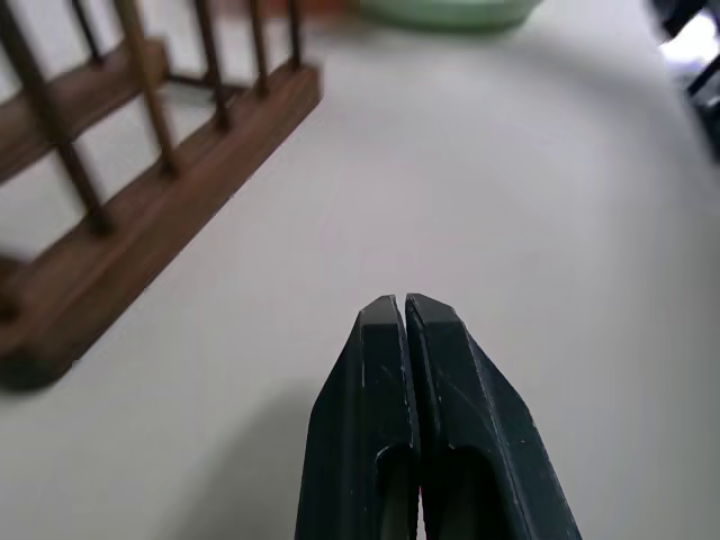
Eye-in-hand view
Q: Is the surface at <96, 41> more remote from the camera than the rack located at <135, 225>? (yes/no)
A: yes
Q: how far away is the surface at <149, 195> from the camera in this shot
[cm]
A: Estimated at 16.7cm.
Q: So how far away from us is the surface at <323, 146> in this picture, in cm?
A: About 22.9cm from the camera.
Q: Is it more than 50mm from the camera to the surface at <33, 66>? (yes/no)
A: yes
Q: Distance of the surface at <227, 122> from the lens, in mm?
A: Somewhere near 198mm.
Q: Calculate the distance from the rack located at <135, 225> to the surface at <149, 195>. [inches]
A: Around 0.7in, point to point.
